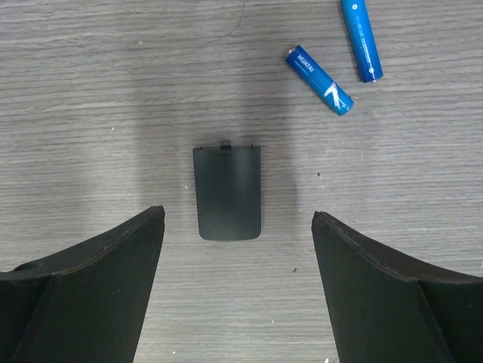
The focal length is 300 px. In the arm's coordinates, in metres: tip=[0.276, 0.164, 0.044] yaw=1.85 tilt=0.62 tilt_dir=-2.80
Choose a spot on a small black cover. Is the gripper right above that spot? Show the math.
Small black cover: at (227, 193)
Where the gripper would land: (239, 201)
Offset right in the picture: about -0.007 m
Offset up in the picture: about 0.005 m
Picture right, in the arm's axes = (cos(yaw), sin(yaw)) = (cos(1.85), sin(1.85)) = (-0.276, 0.961)
Picture up, in the arm's axes = (-sin(yaw), cos(yaw)) = (-0.961, -0.276)
Move = offset right * picture right + offset up * picture up = -0.007 * (-0.276, 0.961) + 0.005 * (-0.961, -0.276) = (-0.003, -0.008) m
Target = tip + move = (0.276, 0.164) + (-0.003, -0.008) = (0.273, 0.156) m
Distance to move = sqrt((-0.003)^2 + (-0.008)^2) = 0.009 m
Lined up (within 0.02 m)? 0.009 < 0.02, so yes
